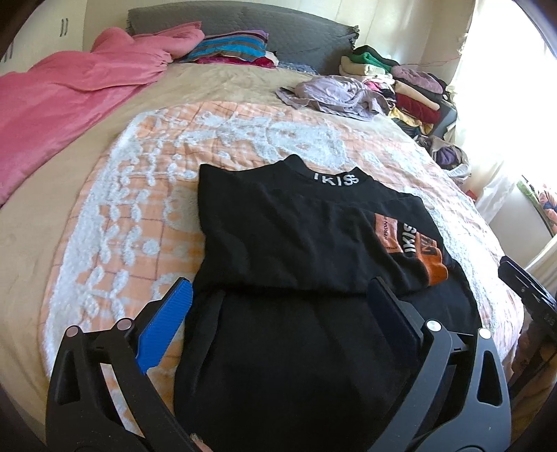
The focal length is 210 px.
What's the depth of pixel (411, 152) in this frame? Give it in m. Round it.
approx. 0.62 m
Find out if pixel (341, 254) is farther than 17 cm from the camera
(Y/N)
Y
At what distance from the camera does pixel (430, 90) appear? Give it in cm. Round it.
approx. 127 cm
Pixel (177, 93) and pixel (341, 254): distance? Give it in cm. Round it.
approx. 75 cm
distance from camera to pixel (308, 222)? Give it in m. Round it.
approx. 0.25 m
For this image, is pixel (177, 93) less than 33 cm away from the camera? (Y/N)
N
